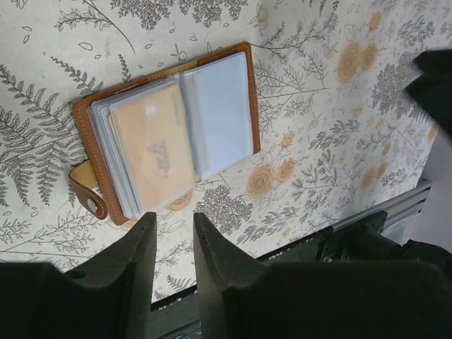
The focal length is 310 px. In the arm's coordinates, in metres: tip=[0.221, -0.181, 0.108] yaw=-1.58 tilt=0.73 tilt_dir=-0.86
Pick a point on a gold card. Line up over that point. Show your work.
Gold card: pixel (148, 118)
Spot straight below the gripper: (107, 160)
Error right in the image ~ 0.030 m
Error up in the image ~ 0.027 m
Image right, in the arm's axes = (cos(yaw), sin(yaw)) = (cos(-1.58), sin(-1.58)) = (-0.009, -1.000)
Image up, in the arm's axes = (-sin(yaw), cos(yaw)) = (1.000, -0.009)
Move = error right * image right + error up * image up = 0.030 * (-0.009, -1.000) + 0.027 * (1.000, -0.009) = (0.027, -0.030) m
Target = tip + move = (0.221, -0.181) + (0.027, -0.030) = (0.248, -0.211) m
Length of the move = sqrt(0.027**2 + (-0.030)**2) = 0.040 m
Lined up before the move (within 0.02 m)? 0.040 >= 0.02, so no
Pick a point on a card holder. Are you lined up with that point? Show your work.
Card holder: pixel (169, 125)
Spot straight below the gripper: (107, 160)
Error right in the image ~ 0.048 m
Error up in the image ~ 0.019 m
Image right, in the arm's axes = (cos(yaw), sin(yaw)) = (cos(-1.58), sin(-1.58)) = (-0.009, -1.000)
Image up, in the arm's axes = (-sin(yaw), cos(yaw)) = (1.000, -0.009)
Move = error right * image right + error up * image up = 0.048 * (-0.009, -1.000) + 0.019 * (1.000, -0.009) = (0.019, -0.048) m
Target = tip + move = (0.221, -0.181) + (0.019, -0.048) = (0.240, -0.229) m
Length of the move = sqrt(0.019**2 + (-0.048)**2) = 0.052 m
Lined up (within 0.02 m)? 0.052 >= 0.02, so no
